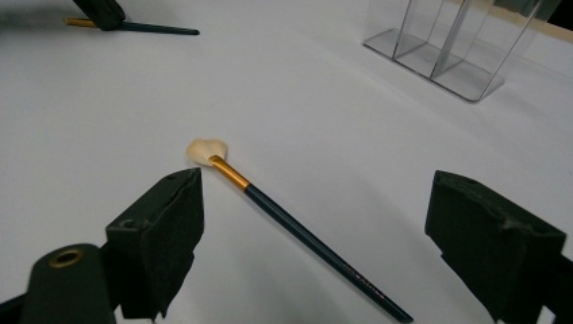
**Question:** Which is the more faraway one, the point at column 437, row 224 or the point at column 199, row 96?
**Answer:** point at column 199, row 96

**Question:** Which is the more faraway one, the point at column 519, row 33 or the point at column 506, row 255?
**Answer:** point at column 519, row 33

**Question:** Which is the more faraway one, the point at column 479, row 157 or the point at column 157, row 116?
**Answer:** point at column 157, row 116

**Question:** What's the camera depth reading for the point at column 506, row 19 in inches? Digits only.
**Answer:** 7.8

